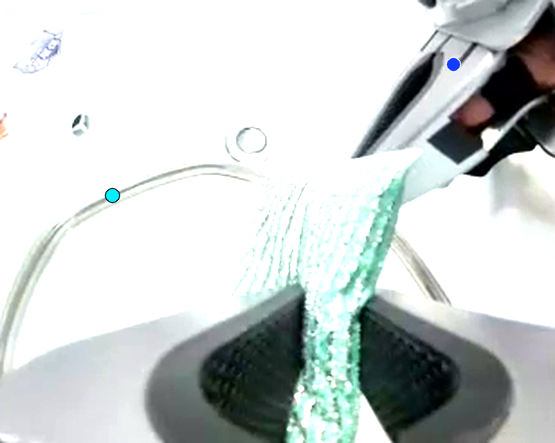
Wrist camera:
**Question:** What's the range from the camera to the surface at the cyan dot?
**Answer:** 0.174 m

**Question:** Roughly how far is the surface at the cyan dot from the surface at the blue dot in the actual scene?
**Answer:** 0.207 m

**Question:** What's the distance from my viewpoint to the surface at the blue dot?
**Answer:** 0.078 m

